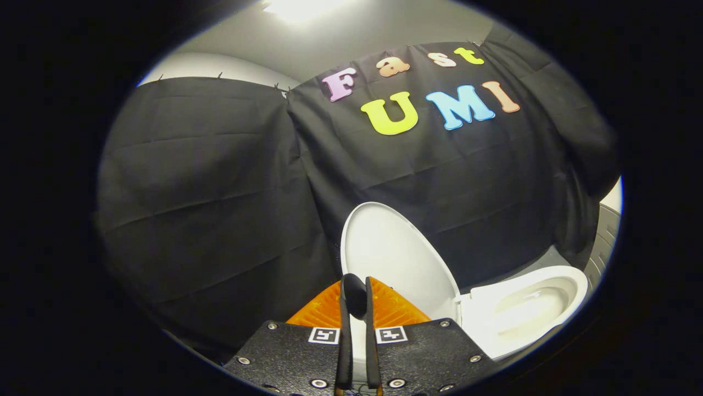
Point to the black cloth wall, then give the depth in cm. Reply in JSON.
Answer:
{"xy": [219, 192], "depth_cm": 61.3}

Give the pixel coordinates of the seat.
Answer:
[574,280]

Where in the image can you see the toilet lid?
(392, 258)

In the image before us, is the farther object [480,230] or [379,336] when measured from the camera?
[480,230]

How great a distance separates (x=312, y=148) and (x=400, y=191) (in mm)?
617

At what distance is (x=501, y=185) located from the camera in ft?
2.56

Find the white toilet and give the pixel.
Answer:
(494, 330)

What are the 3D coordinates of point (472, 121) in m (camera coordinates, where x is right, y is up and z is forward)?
(0.648, 0.548, 0.769)

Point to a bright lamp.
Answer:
(299,8)

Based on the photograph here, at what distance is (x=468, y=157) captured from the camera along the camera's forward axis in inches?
32.21

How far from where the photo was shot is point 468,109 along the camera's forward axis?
757mm

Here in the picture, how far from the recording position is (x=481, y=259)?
34.51 inches

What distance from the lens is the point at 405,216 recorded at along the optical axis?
96.9cm

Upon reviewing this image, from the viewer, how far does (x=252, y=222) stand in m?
0.72

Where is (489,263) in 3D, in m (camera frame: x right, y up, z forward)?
(0.833, -0.426, 0.864)

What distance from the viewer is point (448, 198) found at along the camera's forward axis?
0.89m

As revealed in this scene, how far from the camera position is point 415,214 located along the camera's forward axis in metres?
0.95

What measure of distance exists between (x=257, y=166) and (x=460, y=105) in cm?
120.3

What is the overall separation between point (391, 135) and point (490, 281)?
1.27 meters

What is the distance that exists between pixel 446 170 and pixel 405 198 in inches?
11.31

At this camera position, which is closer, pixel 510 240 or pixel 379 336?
pixel 379 336
